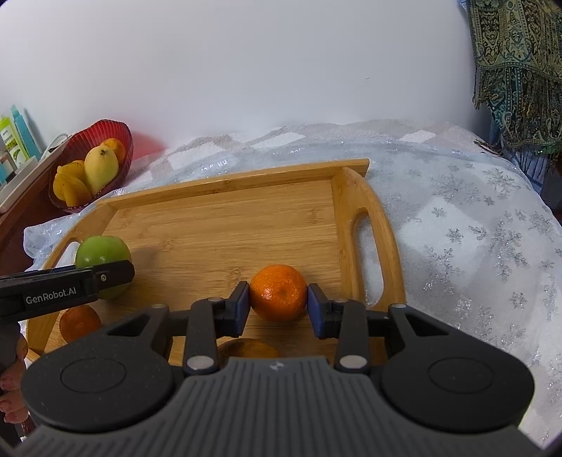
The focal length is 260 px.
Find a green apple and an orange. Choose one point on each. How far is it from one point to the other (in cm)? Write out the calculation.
Green apple: pixel (98, 249), depth ≈ 18.7 cm
Orange: pixel (278, 289), depth ≈ 13.4 cm
Difference in the image plane ≈ 15.6 cm
Depth difference = 18.7 − 13.4 = 5.3 cm
Straight-line distance = √(difference in the image plane² + depth difference²) = √(15.6² + 5.3²) = 16.5 cm
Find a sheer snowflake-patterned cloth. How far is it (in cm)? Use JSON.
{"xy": [481, 242], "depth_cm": 18.5}
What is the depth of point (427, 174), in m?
0.272
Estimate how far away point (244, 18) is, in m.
0.359
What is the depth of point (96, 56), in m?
0.385
